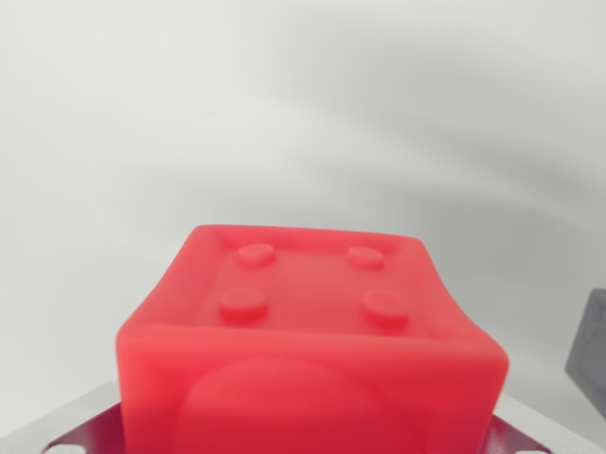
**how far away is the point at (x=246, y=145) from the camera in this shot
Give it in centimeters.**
24.3 cm.

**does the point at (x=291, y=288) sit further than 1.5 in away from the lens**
Yes.

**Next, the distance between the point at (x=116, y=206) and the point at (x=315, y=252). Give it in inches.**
7.3 in.

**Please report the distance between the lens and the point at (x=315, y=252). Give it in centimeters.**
10.0 cm.

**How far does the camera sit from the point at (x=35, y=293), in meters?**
0.267 m.

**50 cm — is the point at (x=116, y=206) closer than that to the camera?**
Yes.

